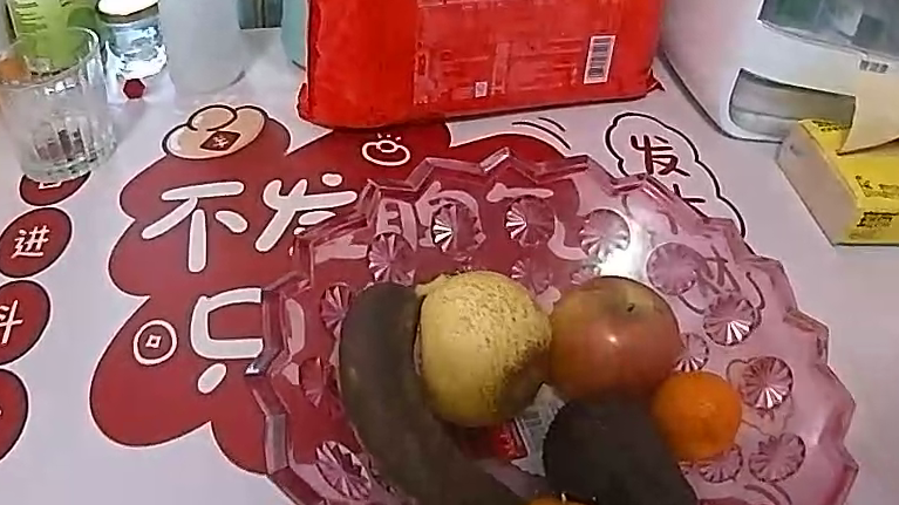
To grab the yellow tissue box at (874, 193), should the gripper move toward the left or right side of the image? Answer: right
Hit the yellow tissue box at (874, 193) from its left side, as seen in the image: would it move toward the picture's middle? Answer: no
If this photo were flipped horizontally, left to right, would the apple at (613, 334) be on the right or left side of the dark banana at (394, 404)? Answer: left
